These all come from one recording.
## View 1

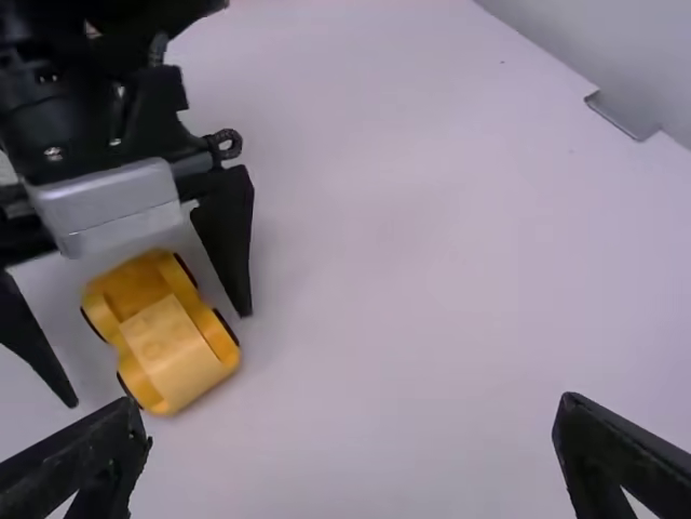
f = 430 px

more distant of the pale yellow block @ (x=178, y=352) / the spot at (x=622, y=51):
The spot at (x=622, y=51).
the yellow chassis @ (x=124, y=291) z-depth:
24 centimetres.
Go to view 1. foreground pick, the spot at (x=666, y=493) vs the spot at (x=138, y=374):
The spot at (x=666, y=493).
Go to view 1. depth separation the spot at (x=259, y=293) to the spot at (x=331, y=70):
11 centimetres.
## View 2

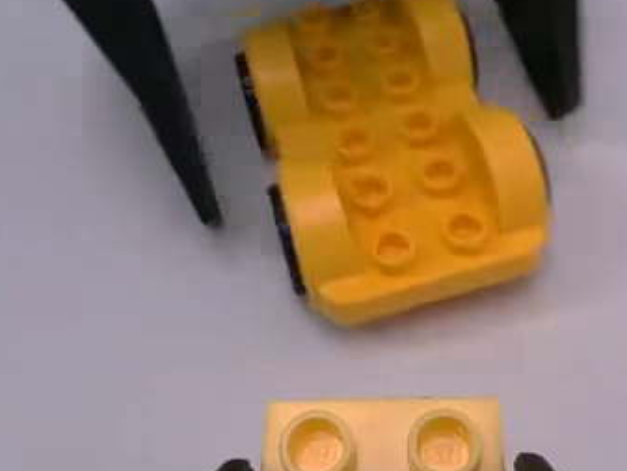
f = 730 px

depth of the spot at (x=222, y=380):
17 centimetres.
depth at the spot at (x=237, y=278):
18 centimetres.
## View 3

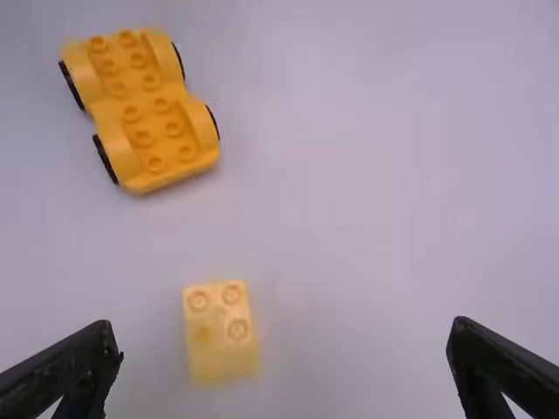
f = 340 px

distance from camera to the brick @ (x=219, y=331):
16 centimetres.
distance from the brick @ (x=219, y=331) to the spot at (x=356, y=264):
9 centimetres.
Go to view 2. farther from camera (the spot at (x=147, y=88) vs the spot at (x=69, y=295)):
The spot at (x=69, y=295).
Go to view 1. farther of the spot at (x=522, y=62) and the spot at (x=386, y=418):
The spot at (x=522, y=62).
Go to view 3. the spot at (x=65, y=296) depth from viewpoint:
16 centimetres.
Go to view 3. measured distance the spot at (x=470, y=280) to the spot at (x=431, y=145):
10 centimetres.
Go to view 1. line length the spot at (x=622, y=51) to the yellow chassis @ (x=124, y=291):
46 centimetres.
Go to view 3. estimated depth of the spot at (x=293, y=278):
19 centimetres.
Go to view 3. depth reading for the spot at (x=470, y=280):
22 centimetres.
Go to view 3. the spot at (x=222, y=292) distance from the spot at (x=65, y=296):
8 centimetres.
